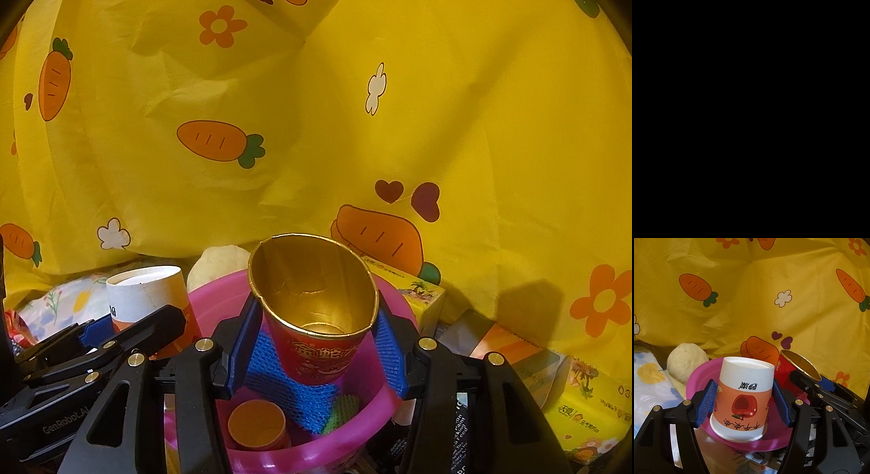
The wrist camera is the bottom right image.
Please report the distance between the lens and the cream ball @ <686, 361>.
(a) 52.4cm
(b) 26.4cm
(b) 26.4cm
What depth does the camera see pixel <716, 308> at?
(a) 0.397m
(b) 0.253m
(a) 0.397m
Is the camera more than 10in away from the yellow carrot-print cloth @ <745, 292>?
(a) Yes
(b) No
(a) Yes
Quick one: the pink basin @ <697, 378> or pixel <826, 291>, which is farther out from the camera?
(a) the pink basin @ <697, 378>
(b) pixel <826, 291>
(b) pixel <826, 291>
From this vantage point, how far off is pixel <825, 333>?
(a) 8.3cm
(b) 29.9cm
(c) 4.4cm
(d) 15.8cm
(b) 29.9cm
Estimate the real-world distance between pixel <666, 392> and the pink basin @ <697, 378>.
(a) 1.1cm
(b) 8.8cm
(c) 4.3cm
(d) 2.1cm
(b) 8.8cm
